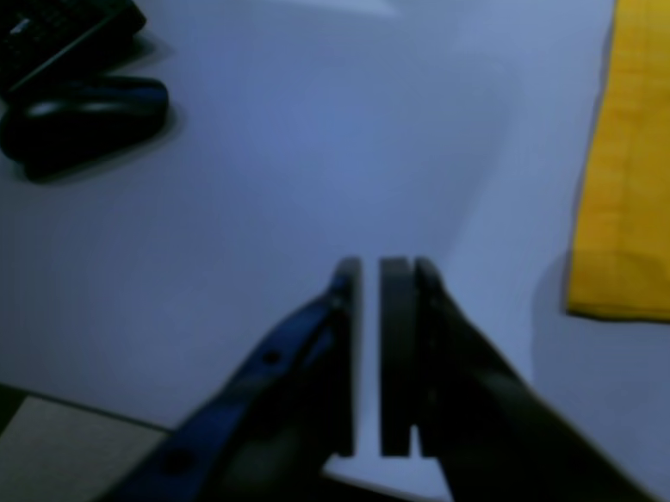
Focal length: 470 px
Q1. In this image, which is closer: the keyboard at pixel (42, 29) or the black mouse at pixel (80, 120)?
A1. black mouse

Q2. Determine the physical width of the black mouse at pixel (80, 120). Measure in meters. Leave out the unit.
A2. 0.052

Q3. What is the longest measurement of the black mouse at pixel (80, 120)? Measure in meters. Leave out the unit.
A3. 0.113

Q4. How far apart are the keyboard at pixel (42, 29) and the black mouse at pixel (80, 120) in real space, point to point? Measure in meters. Leave out the unit.
A4. 0.165

